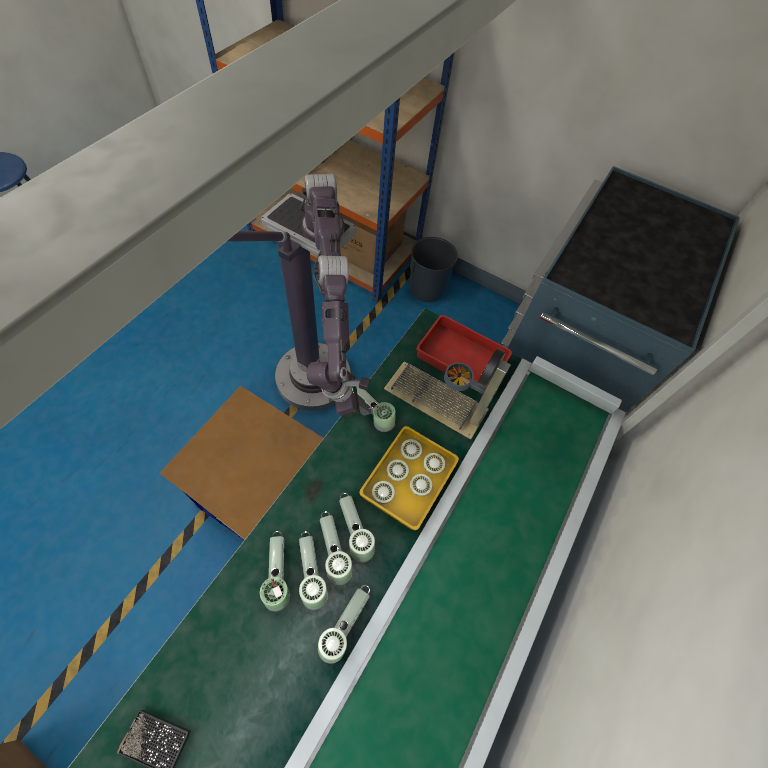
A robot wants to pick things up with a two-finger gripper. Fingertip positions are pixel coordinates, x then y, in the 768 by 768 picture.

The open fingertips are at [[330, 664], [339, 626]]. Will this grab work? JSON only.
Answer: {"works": true}

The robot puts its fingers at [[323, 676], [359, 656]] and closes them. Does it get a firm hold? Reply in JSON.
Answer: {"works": false, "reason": "misses"}

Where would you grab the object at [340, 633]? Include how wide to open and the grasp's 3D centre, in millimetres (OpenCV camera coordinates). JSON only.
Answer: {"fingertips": [[318, 659], [346, 629]], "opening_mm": 82, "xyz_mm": [-113, 576, 1044]}

